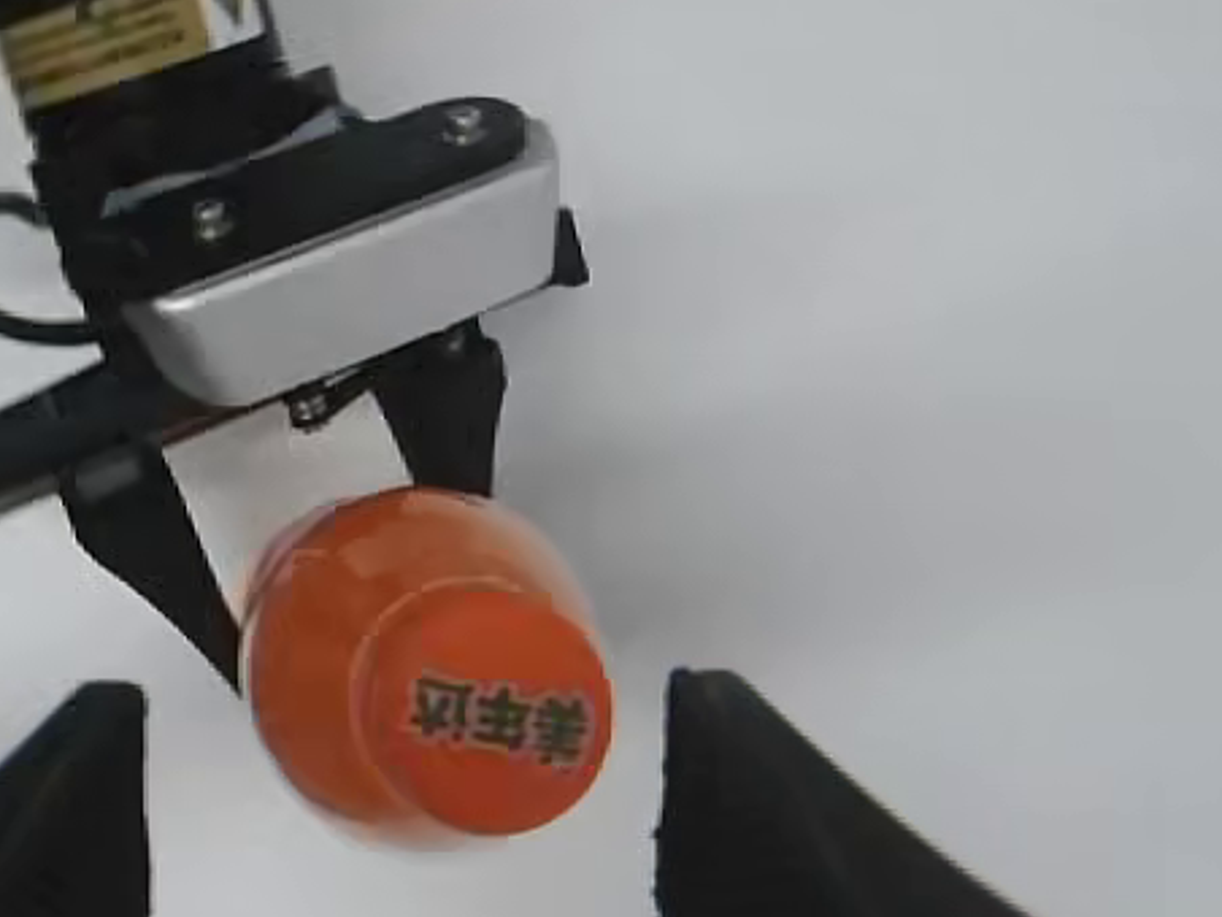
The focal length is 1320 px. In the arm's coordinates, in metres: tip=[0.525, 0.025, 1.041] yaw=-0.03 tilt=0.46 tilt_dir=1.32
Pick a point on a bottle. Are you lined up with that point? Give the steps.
Bottle: pixel (425, 683)
Where the gripper would land: (377, 719)
Offset right in the image ~ 0.006 m
Offset up in the image ~ 0.004 m
Image right, in the arm's axes = (cos(yaw), sin(yaw)) = (cos(-0.03), sin(-0.03)) = (1.000, -0.030)
Image up, in the arm's axes = (-sin(yaw), cos(yaw)) = (0.030, 1.000)
Move = offset right * image right + offset up * image up = 0.006 * (1.000, -0.030) + 0.004 * (0.030, 1.000) = (0.006, 0.004) m
New position = tip + move = (0.525, 0.025) + (0.006, 0.004) = (0.531, 0.029) m
Distance to move = sqrt(0.006**2 + 0.004**2) = 0.007 m
Lined up (within 0.02 m)? 0.007 < 0.02, so yes
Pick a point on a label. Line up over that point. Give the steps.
Label: pixel (117, 36)
Where the gripper would land: (377, 719)
Offset right in the image ~ -0.038 m
Offset up in the image ~ 0.115 m
Image right, in the arm's axes = (cos(yaw), sin(yaw)) = (cos(-0.03), sin(-0.03)) = (1.000, -0.030)
Image up, in the arm's axes = (-sin(yaw), cos(yaw)) = (0.030, 1.000)
Move = offset right * image right + offset up * image up = -0.038 * (1.000, -0.030) + 0.115 * (0.030, 1.000) = (-0.035, 0.116) m
New position = tip + move = (0.525, 0.025) + (-0.035, 0.116) = (0.490, 0.141) m
Distance to move = sqrt((-0.035)**2 + 0.116**2) = 0.121 m
Lined up to begin with (within 0.02 m)? 0.121 >= 0.02, so no
